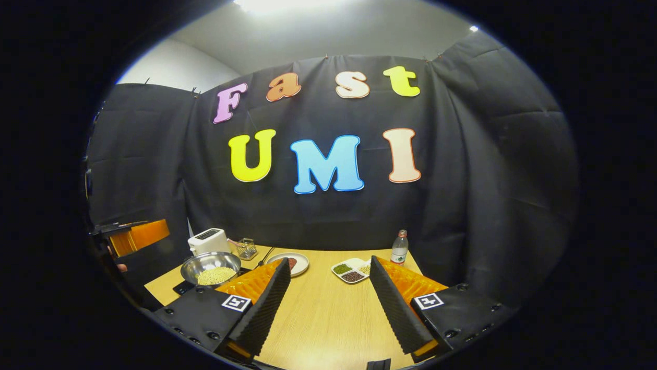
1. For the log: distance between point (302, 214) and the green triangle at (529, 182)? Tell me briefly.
I can't spot any green triangle.
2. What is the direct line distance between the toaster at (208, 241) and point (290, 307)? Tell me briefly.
The Euclidean distance from the toaster at (208, 241) to point (290, 307) measures 53.7 centimeters.
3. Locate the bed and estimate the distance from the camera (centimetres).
I don't see any bed in this image.
